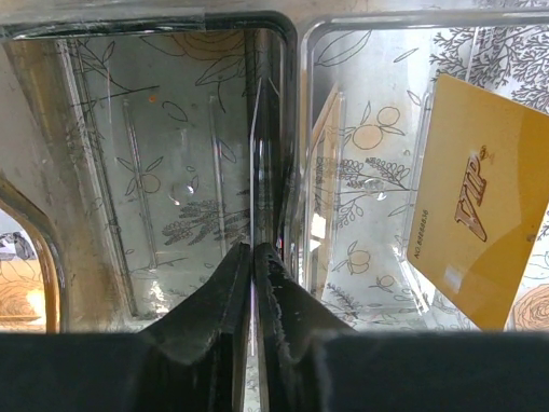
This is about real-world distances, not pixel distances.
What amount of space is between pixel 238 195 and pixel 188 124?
3.7cm

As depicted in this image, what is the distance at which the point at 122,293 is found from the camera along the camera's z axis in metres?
0.22

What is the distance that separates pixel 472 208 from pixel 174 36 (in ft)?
0.40

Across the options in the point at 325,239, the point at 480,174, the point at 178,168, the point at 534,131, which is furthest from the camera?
the point at 325,239

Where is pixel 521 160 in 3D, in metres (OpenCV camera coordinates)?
(0.075, -0.014, 0.144)

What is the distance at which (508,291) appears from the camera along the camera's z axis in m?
0.16

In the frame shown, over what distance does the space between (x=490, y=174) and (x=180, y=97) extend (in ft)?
0.36

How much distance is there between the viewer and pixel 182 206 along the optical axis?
0.20 m

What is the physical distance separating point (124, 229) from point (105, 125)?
0.05 meters

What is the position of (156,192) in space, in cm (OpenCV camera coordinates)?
(-4.9, -0.6, 19.2)

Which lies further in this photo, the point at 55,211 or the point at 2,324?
the point at 2,324

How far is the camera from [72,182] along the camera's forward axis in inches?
7.28

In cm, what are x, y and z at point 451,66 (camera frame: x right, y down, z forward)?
(6.4, -5.1, 17.1)

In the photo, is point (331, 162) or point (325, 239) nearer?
point (331, 162)

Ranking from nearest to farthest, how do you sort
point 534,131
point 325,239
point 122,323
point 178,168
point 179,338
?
1. point 179,338
2. point 534,131
3. point 178,168
4. point 325,239
5. point 122,323

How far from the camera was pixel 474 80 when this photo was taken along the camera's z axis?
0.17m

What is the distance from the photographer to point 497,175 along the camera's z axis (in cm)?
15.4

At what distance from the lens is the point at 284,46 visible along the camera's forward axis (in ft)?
0.33

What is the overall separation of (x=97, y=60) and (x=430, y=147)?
0.13m

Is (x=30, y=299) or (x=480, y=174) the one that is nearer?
(x=480, y=174)

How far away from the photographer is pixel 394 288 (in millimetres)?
228

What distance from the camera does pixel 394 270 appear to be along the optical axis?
22.2cm

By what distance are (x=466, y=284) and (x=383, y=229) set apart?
4.2cm
